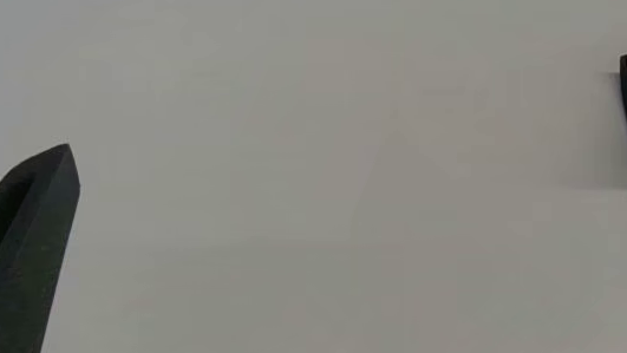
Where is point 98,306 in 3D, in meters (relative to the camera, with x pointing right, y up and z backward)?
(-0.064, -0.039, -0.227)

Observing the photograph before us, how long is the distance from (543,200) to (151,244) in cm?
13.3

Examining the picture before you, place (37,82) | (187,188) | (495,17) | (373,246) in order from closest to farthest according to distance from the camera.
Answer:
(373,246) → (187,188) → (37,82) → (495,17)

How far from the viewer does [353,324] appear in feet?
0.72

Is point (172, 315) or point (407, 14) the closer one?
point (172, 315)

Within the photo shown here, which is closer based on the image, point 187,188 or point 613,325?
point 613,325

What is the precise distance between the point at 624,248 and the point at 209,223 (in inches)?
5.31

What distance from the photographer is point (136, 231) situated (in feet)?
0.82

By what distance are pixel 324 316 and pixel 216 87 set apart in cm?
12.8

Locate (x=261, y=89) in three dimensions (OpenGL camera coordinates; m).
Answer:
(-0.021, 0.035, -0.314)

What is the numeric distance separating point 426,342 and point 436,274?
0.03 meters

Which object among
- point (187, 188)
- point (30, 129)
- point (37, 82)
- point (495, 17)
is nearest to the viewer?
point (187, 188)

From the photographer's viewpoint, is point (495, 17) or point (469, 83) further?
point (495, 17)

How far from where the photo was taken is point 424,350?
0.699ft

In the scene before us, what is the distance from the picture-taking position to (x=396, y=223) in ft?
0.83

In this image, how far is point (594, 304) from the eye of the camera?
0.23 m

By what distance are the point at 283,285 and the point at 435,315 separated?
0.153 feet

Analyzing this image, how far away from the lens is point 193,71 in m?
0.32

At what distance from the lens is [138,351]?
0.703ft

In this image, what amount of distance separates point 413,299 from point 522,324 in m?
0.03

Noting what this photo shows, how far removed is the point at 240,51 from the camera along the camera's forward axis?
1.101ft

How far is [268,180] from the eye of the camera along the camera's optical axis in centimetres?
27.0

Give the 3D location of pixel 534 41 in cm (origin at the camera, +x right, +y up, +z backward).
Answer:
(9.8, 6.0, -34.0)
